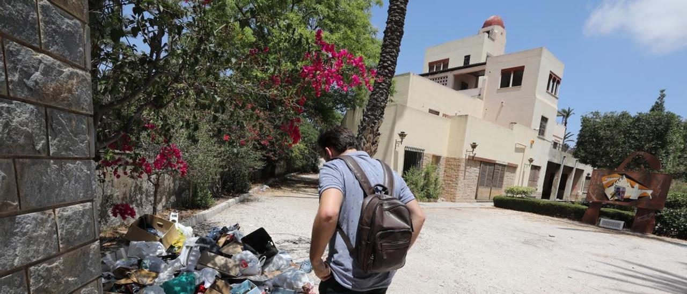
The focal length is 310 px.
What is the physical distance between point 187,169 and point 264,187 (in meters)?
6.28

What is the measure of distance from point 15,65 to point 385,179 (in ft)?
5.28

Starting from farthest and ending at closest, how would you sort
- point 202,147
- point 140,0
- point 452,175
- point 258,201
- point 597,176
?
point 452,175 → point 597,176 → point 258,201 → point 202,147 → point 140,0

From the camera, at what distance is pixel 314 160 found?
71.7 feet

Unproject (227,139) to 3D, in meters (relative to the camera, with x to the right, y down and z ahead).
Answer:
(-1.31, -0.08, 3.46)

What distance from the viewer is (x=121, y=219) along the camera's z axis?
4.86 m

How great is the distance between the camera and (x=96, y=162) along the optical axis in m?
3.50

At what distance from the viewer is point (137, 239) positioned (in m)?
3.58

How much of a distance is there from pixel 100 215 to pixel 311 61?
3.81m

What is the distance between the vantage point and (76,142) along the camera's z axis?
132cm

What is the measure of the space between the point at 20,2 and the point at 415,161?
14233 mm

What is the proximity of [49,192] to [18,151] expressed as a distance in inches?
8.1

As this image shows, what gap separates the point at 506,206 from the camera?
15.0 meters

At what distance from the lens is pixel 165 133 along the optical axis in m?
3.53

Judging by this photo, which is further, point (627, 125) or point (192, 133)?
point (627, 125)

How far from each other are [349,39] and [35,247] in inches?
483

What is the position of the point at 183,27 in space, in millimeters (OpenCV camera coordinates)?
(-1381, -1038, 2648)

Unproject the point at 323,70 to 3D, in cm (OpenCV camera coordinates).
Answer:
(-22, -86, 343)

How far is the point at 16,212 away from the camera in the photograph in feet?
3.51

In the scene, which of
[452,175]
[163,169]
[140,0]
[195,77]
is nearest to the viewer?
[140,0]

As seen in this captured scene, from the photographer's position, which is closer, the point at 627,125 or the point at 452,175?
the point at 452,175

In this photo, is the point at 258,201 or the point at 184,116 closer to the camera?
the point at 184,116

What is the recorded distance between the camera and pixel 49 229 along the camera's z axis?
3.93 ft
